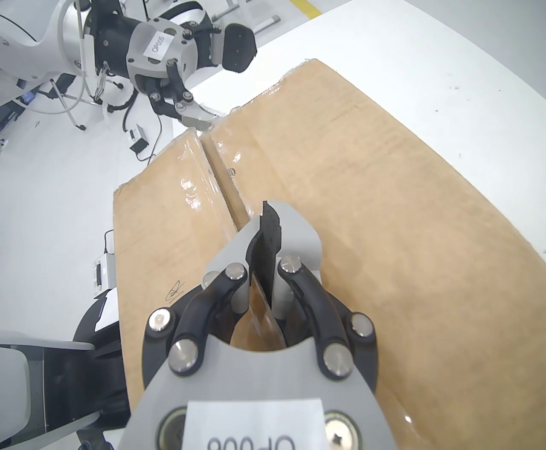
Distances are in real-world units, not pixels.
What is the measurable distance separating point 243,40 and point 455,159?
1.007ft

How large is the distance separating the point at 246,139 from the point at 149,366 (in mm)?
152

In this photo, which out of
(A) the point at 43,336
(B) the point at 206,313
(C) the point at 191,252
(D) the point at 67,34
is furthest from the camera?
(A) the point at 43,336

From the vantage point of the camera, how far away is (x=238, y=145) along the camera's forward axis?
6.52 inches

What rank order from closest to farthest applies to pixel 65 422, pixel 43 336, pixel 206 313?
pixel 206 313 → pixel 65 422 → pixel 43 336

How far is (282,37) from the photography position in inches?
19.24

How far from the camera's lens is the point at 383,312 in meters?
0.092

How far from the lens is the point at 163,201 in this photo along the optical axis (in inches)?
6.36

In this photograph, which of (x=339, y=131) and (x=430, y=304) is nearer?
(x=430, y=304)

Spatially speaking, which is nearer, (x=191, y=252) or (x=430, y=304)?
(x=430, y=304)

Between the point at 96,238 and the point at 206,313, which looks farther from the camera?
the point at 96,238

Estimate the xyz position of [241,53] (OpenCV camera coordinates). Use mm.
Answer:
(-27, -194, 236)

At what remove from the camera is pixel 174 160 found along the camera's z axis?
0.174m

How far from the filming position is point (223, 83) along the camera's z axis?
0.496 metres

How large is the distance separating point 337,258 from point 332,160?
6.2cm

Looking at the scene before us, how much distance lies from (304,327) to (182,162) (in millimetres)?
152

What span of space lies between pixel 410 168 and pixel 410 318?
7.7 centimetres

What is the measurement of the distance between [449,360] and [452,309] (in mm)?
21

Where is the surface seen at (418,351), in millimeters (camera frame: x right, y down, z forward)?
(65, 57, 80)

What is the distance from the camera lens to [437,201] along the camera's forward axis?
0.099m

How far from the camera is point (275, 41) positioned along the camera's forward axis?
492 millimetres

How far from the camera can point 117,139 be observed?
5.737 feet

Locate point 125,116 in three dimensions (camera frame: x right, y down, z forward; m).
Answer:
(-1.286, -0.924, 1.855)
